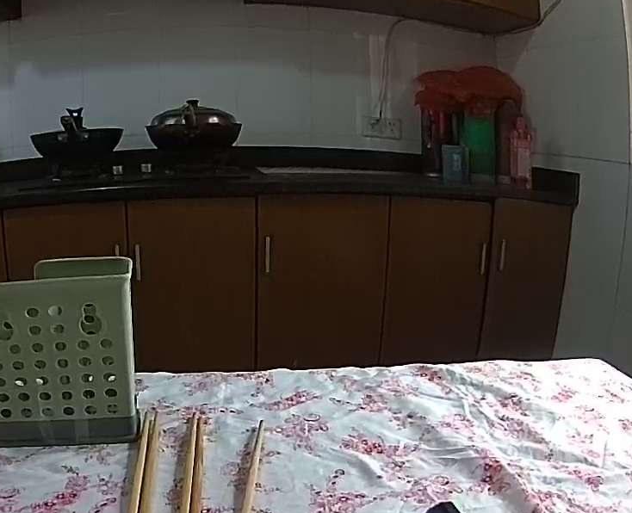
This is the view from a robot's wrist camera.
<question>Distance of the surface at [21, 253] from the lens? (Unit: meters) Answer in JSON.</question>
<answer>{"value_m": 1.39}</answer>
<question>From the surface at [176, 16], how far is the pale green perforated utensil holder at pixel [58, 365]? (Unit: meters) Answer in JSON.</question>
<answer>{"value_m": 1.90}</answer>
<question>Could you figure out which of the pale green perforated utensil holder at pixel [58, 365] and the surface at [158, 142] is farther away? Answer in JSON.</question>
<answer>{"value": "surface at [158, 142]"}</answer>
<question>Looking at this photo, what's the depth of the surface at [382, 216]? (Unit: meters) Answer in JSON.</question>
<answer>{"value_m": 1.66}</answer>
